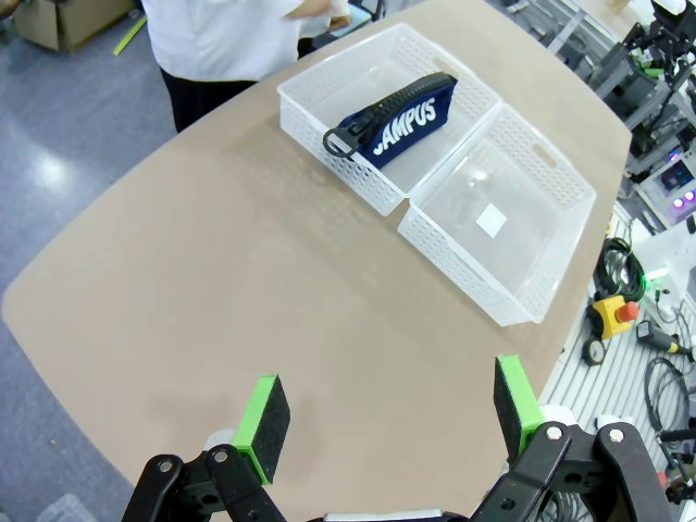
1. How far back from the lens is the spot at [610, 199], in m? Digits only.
0.674
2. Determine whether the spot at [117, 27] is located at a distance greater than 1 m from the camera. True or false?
True
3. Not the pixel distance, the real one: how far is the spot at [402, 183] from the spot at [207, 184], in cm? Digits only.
26.2
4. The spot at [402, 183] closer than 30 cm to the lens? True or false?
False
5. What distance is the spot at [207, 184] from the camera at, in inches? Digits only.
18.2
